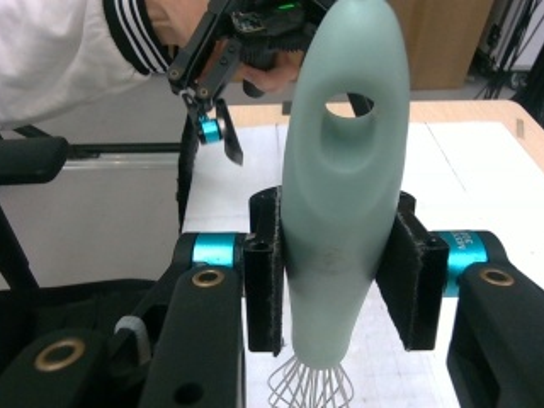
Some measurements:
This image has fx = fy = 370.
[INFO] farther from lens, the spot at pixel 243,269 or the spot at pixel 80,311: spot at pixel 80,311
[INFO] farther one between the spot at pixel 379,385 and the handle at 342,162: spot at pixel 379,385
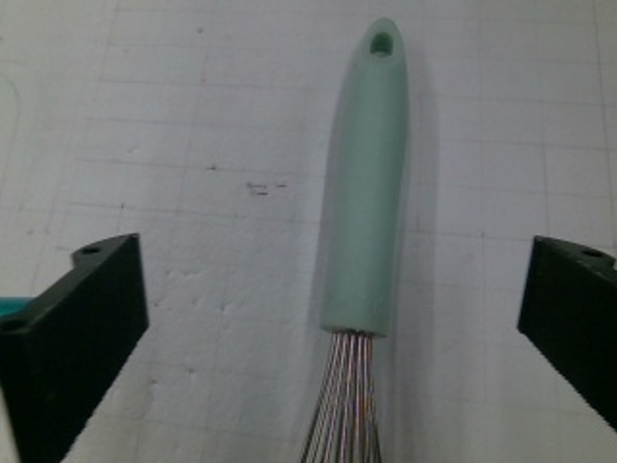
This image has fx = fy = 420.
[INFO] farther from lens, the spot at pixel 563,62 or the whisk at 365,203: spot at pixel 563,62
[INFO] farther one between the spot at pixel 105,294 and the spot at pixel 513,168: spot at pixel 513,168
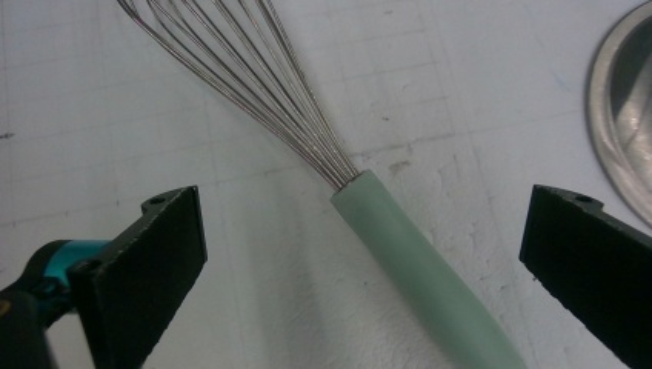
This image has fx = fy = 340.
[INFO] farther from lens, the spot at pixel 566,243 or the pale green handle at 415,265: pale green handle at 415,265
